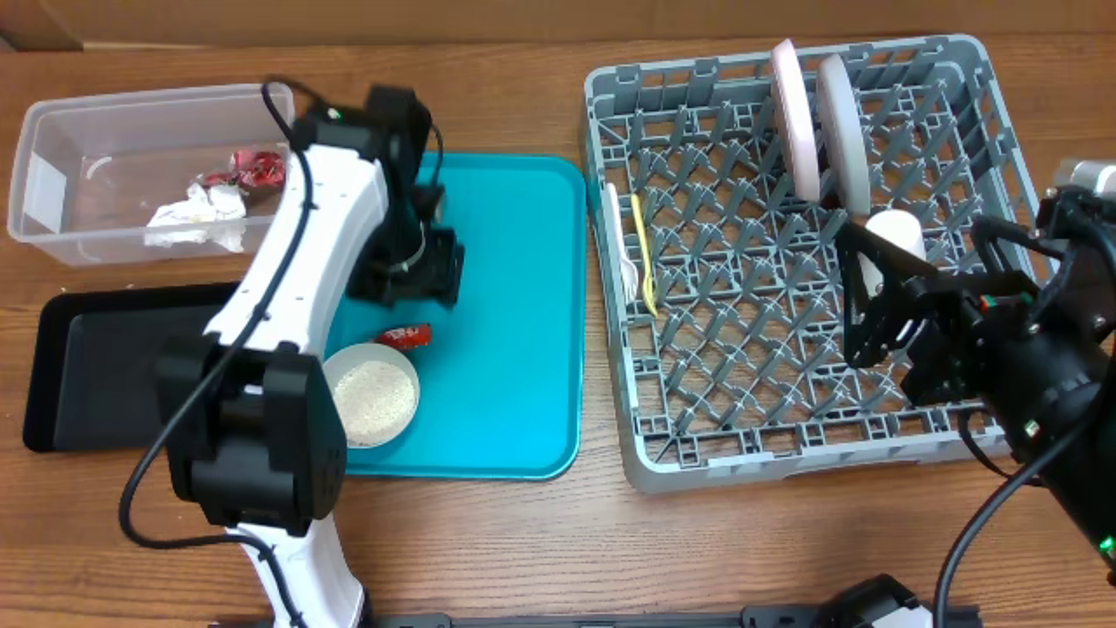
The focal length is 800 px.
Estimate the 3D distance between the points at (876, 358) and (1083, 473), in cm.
10.7
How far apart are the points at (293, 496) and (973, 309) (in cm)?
39.2
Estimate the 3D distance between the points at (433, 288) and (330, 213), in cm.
22.6
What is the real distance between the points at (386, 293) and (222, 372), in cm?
27.4
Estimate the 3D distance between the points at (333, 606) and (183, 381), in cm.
27.0
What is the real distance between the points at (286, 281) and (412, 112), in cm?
25.8
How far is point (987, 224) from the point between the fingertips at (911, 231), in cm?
4.8
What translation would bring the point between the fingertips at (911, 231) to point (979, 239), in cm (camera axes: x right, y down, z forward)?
4.6, 0.4, 1.2
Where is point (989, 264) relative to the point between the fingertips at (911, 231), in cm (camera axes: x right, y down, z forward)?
4.9, 1.9, 0.6
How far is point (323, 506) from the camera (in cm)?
51.1
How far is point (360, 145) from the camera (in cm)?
57.8
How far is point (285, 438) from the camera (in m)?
0.47
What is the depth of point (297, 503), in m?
0.49
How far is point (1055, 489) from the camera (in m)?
0.35
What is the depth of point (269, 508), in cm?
49.4
